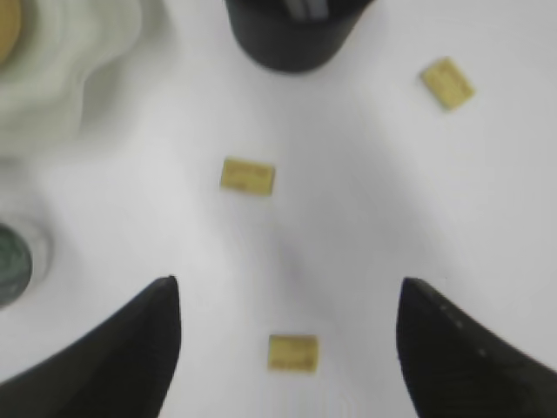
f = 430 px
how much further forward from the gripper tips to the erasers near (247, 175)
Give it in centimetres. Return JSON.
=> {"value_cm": 15.7}
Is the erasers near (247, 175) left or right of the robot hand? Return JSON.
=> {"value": "left"}
